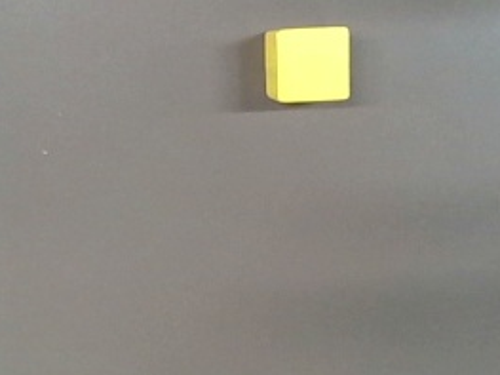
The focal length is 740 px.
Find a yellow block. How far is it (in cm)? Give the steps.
Position in the image: (308, 59)
Opposite edges: (267, 64), (350, 64)
Size in the image = 350 - 267 = 83 px
Real size ≈ 5.6 cm
Depth = focal length * real size / size in the image = 740 * 5.6 / 83 = 49.9 cm
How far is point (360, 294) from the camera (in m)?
0.585
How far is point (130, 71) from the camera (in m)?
0.549
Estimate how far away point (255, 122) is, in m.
0.558
